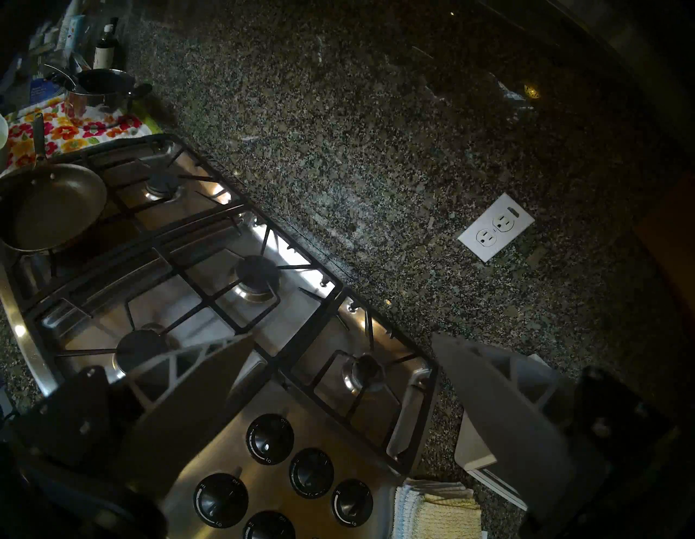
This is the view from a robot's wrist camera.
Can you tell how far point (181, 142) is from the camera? About 622 millimeters.
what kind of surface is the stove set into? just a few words a dark speckled stone countertop
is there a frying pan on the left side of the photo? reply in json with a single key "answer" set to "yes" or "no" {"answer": "yes"}
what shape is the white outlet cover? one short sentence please it's a flat rectangle.
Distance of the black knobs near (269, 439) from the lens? About 339 millimeters.
